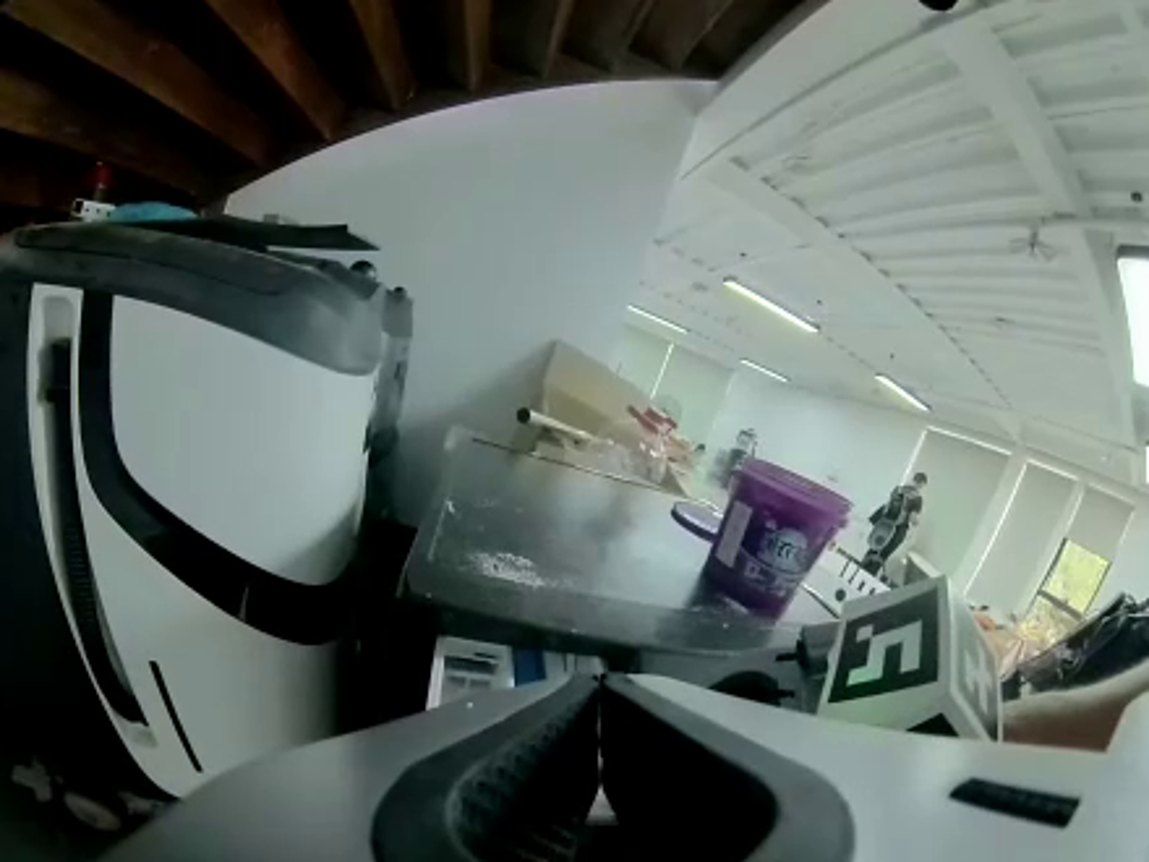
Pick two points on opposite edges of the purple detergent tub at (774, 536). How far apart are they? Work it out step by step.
Real size ~ 13.0 cm
Edges: (721, 520), (815, 560)
Apparent size = sqrt((815 - 721)**2 + (560 - 520)**2) = 102 px
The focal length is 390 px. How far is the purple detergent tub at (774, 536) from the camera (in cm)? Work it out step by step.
Depth = focal length * real size / apparent size = 390 * 13.0 / 102 = 49.7 cm
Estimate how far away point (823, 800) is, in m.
0.05
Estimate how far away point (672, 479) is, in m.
1.39
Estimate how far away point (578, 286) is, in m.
1.55
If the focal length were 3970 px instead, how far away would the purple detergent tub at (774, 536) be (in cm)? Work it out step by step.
Depth = focal length * real size / apparent size = 3970 * 13.0 / 102 = 506.0 cm
